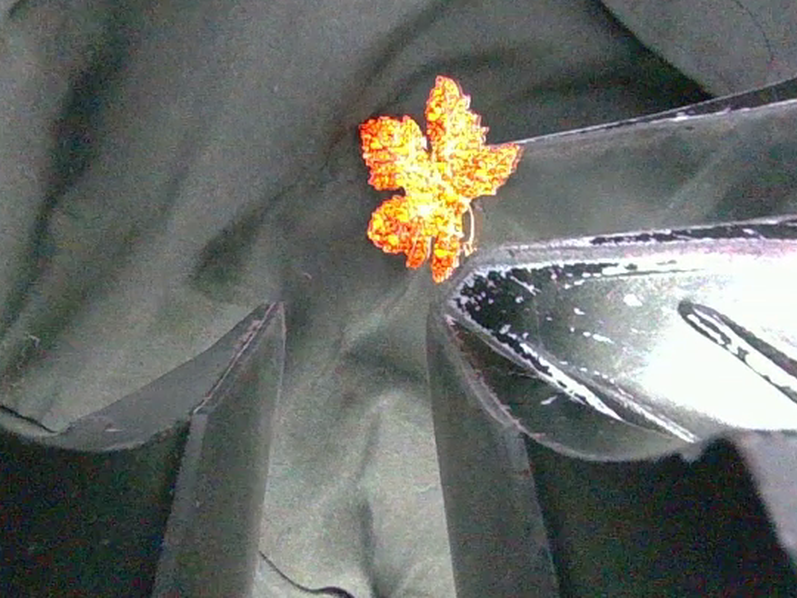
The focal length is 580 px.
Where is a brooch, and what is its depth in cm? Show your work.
Pixel: (436, 177)
Endpoints: (368, 236), (481, 126)
Size in pixels = sqrt((481 - 368)**2 + (236 - 126)**2) = 158 px
True size ~ 4.2 cm
Distance from the camera = focal length * true size / size in pixels = 580 * 4.2 / 158 = 15.4 cm
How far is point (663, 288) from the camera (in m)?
0.084
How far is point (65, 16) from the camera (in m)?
0.117
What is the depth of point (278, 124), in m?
0.134
